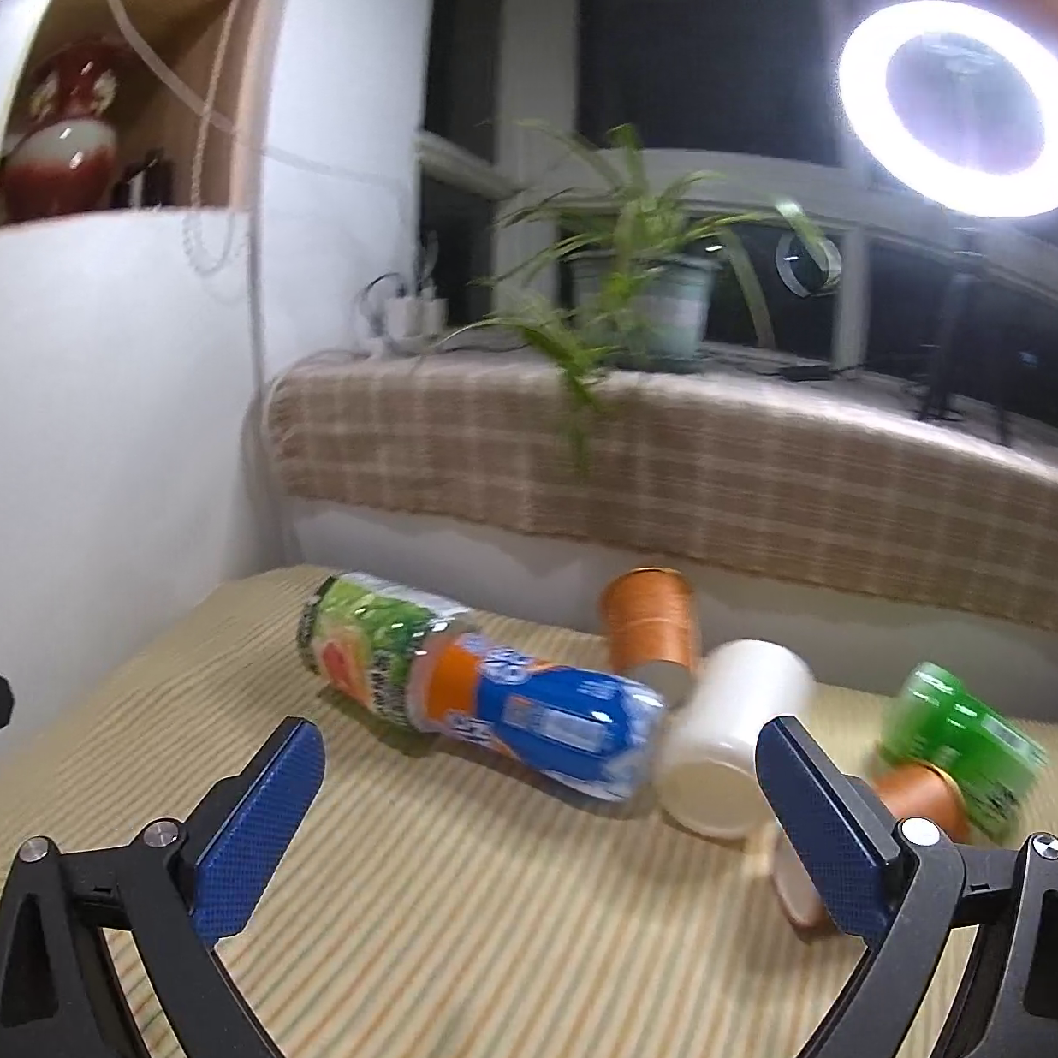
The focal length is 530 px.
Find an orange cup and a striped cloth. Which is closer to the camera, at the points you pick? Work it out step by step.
Orange cup: at (647, 604), depth ≈ 35.0 cm
Striped cloth: at (457, 936), depth ≈ 19.8 cm
Depths: 19.8 < 35.0
Closer: striped cloth
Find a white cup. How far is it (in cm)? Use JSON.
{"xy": [747, 681], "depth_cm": 26.4}
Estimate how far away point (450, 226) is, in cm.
83.2
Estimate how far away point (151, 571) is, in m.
0.427
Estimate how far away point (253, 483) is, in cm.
53.7
